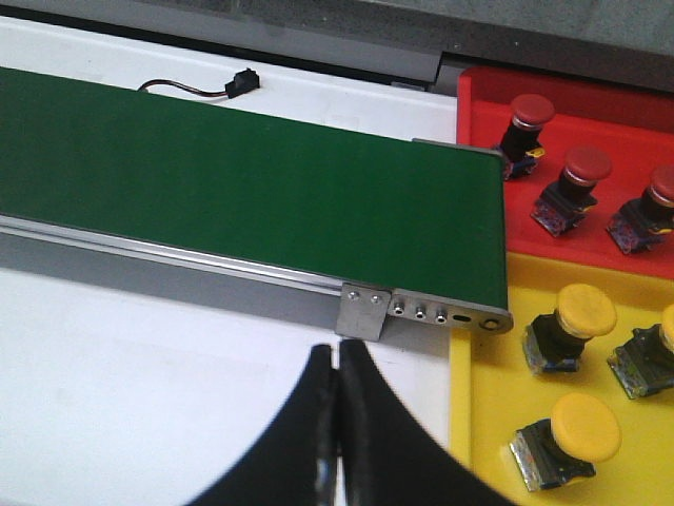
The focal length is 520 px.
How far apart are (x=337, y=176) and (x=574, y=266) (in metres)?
0.201

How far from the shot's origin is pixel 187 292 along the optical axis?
40.9 centimetres

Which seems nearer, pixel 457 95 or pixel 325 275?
pixel 325 275

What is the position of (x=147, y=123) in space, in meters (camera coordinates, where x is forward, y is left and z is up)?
(0.418, 0.149, 0.094)

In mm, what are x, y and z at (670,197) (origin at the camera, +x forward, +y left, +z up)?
(409, -263, 34)

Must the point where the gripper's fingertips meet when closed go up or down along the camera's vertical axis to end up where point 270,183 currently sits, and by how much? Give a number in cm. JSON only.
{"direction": "up", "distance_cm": 7.5}

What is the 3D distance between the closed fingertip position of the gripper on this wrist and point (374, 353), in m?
0.280

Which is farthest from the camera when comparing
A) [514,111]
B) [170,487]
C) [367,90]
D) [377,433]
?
[367,90]

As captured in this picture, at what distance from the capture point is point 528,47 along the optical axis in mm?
524

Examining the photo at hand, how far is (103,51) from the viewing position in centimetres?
59.0

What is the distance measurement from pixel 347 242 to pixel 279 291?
0.084m

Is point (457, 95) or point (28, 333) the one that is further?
point (457, 95)

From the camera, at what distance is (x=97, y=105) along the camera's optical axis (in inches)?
16.78

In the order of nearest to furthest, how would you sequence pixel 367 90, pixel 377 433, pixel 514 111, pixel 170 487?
pixel 377 433 → pixel 170 487 → pixel 514 111 → pixel 367 90

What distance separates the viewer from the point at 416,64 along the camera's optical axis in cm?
58.0

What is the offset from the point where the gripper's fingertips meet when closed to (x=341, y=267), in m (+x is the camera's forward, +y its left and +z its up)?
(0.233, -0.002, 0.014)

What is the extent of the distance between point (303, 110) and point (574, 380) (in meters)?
0.363

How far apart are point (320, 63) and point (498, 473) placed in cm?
45.6

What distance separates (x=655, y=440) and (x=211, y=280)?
13.51 inches

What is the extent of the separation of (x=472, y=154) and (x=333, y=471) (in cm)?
38.9

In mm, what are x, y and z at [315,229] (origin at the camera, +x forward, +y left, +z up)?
(367, 13, 8)

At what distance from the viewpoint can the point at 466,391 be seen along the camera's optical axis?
34.9 centimetres

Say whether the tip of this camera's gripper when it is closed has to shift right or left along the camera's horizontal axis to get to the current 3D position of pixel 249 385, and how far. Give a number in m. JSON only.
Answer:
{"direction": "left", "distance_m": 0.063}

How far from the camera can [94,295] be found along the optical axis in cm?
40.0

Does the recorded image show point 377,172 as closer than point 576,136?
Yes

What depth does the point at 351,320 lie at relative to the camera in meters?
0.375

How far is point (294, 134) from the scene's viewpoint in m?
0.425
